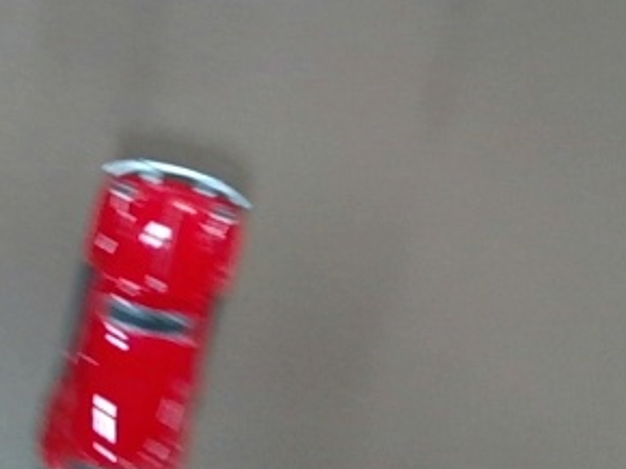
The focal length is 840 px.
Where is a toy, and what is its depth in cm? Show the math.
Position in the image: (143, 338)
Edge pixels: (78, 325), (204, 357)
Size in the image = sqrt((204 - 78)^2 + (357 - 325)^2) = 130 px
True size ≈ 4.1 cm
Depth = focal length * true size / size in the image = 840 * 4.1 / 130 = 26.5 cm
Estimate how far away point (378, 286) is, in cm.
28.5
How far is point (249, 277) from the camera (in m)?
0.280
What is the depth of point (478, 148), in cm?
27.9
